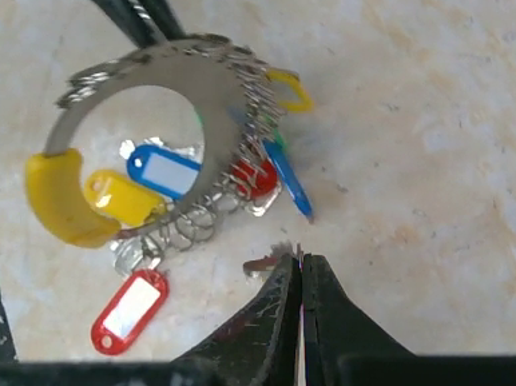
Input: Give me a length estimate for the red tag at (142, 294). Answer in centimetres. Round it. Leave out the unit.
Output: 5
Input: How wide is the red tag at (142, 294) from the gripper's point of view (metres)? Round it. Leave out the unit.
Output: 0.02
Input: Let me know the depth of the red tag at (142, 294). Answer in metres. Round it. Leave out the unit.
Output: 0.27
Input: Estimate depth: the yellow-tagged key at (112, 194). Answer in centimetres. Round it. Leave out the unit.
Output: 28
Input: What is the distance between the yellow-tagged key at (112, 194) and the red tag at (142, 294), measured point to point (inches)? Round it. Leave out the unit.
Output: 2
